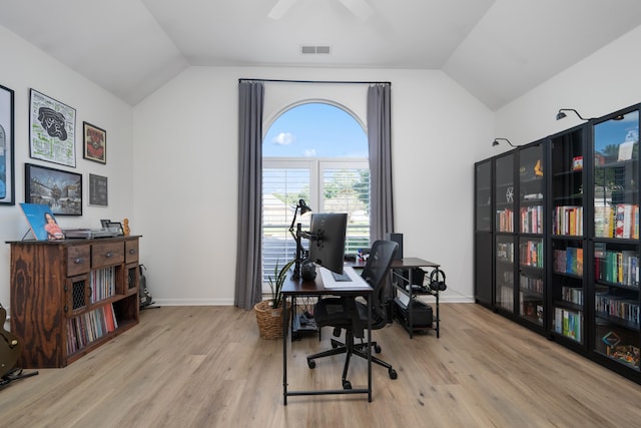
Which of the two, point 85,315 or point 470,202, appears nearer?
point 85,315

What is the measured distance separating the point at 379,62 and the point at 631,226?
3171 millimetres

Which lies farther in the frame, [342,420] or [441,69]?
[441,69]

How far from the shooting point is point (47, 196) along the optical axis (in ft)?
8.57

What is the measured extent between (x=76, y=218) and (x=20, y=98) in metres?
1.16

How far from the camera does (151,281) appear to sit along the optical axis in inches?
153

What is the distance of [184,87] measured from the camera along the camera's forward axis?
3902 mm

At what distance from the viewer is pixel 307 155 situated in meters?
4.06

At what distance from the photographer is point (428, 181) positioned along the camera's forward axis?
13.2 feet

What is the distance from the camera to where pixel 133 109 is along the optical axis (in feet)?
12.7

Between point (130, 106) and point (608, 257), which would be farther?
point (130, 106)

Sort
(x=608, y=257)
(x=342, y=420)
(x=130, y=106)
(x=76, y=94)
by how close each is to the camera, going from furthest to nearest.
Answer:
(x=130, y=106) → (x=76, y=94) → (x=608, y=257) → (x=342, y=420)

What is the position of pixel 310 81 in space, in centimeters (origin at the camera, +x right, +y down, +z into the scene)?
(-13, -185, 395)

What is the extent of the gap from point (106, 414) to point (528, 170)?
13.9 ft

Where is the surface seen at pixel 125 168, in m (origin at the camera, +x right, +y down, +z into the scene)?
(-2.57, -0.59, 3.73)

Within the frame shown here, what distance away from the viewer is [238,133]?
153 inches

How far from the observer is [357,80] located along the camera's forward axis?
4000 mm

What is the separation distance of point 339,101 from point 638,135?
3.00 metres

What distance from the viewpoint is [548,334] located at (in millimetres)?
2791

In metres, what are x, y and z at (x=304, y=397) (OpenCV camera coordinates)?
(-0.10, 1.24, 1.91)

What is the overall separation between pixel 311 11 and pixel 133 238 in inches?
123

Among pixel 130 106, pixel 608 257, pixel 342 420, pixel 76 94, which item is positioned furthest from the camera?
pixel 130 106

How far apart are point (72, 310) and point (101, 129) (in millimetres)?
2101
